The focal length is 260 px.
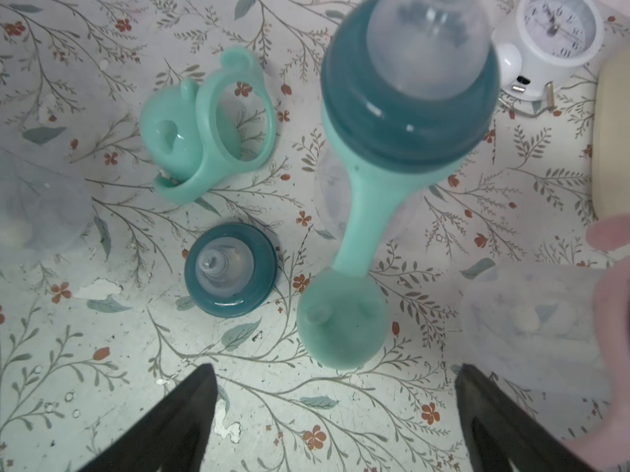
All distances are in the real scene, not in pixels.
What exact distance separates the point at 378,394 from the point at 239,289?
0.129 metres

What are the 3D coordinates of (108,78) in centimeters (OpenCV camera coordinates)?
(-18.4, -13.3, 25.2)

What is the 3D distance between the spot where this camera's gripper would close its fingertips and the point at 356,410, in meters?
0.129

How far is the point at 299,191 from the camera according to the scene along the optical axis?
0.232m

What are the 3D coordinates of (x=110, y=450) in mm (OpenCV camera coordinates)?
(-47, 47, 67)

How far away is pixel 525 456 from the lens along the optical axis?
0.209 feet

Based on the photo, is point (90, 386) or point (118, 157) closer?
point (90, 386)

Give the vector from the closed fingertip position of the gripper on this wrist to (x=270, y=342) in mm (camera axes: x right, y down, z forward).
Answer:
(-42, 27, 114)

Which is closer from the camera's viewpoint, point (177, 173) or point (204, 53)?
point (177, 173)

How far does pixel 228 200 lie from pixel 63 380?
0.164m

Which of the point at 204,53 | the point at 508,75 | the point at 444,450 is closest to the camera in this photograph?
the point at 444,450

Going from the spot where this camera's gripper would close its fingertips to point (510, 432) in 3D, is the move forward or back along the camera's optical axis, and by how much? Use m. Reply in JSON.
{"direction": "back", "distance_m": 0.026}

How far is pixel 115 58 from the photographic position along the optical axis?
256 millimetres

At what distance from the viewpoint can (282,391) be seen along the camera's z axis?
0.202 metres

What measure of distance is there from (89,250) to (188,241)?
0.074 metres

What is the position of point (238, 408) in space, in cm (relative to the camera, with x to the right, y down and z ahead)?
(-5.4, 11.7, 20.0)

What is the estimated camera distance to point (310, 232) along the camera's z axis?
22.5cm

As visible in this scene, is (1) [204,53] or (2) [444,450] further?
(1) [204,53]

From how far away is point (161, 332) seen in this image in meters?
0.211

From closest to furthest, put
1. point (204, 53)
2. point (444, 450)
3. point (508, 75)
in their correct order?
point (444, 450) < point (508, 75) < point (204, 53)

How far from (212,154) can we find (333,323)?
0.446 ft

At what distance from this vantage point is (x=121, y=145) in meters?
0.240

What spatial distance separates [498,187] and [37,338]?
1.274ft

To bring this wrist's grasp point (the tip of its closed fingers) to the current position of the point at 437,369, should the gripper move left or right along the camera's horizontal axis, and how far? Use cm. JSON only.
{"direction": "right", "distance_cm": 8.9}

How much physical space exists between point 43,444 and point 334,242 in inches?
9.33

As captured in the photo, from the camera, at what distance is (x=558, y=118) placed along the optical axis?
0.248m

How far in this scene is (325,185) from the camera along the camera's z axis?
23.3 centimetres
